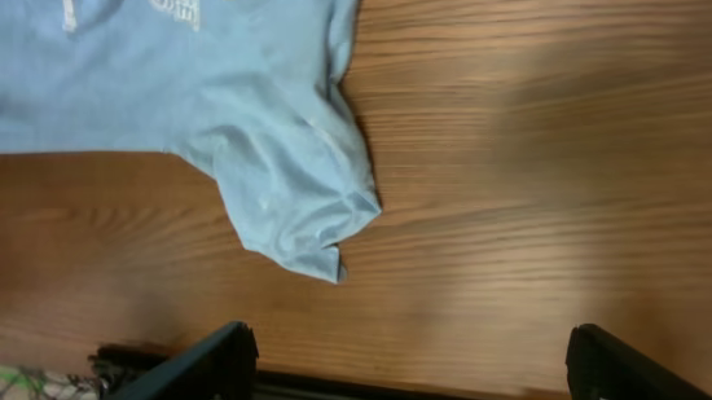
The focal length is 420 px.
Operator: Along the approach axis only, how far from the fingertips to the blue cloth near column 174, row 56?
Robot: Roughly 31.0 centimeters ahead of the tips.
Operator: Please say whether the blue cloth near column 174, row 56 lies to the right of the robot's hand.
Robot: No.
